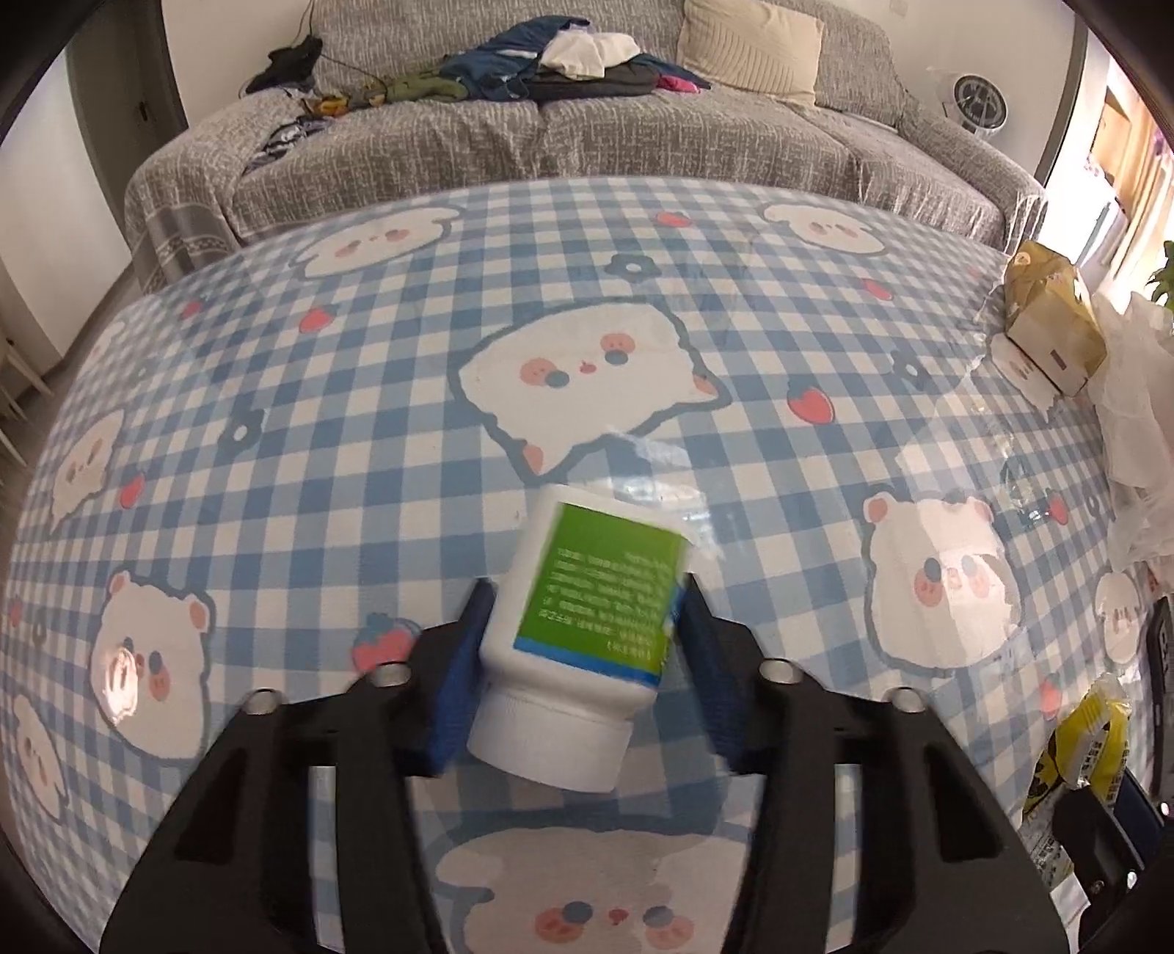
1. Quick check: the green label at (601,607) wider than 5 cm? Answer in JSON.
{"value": false}
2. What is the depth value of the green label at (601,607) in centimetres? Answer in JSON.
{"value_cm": 9.2}
